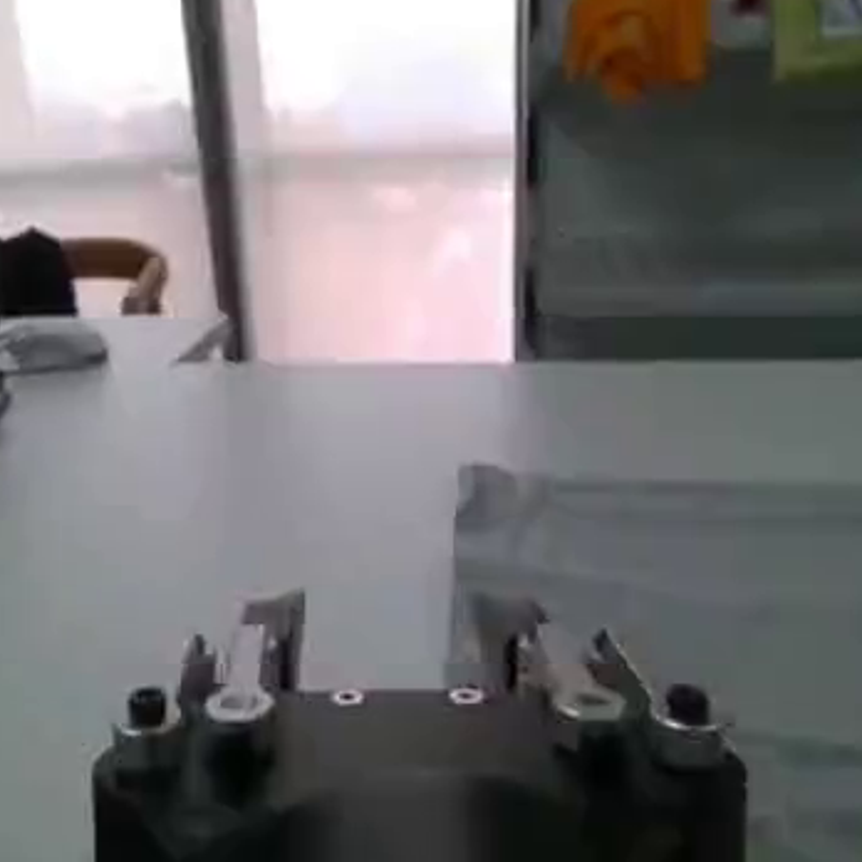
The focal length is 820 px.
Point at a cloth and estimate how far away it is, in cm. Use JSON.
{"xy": [640, 18], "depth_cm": 107.5}
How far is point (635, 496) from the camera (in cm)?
48.9
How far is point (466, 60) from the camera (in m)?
1.676
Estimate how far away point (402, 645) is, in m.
0.374
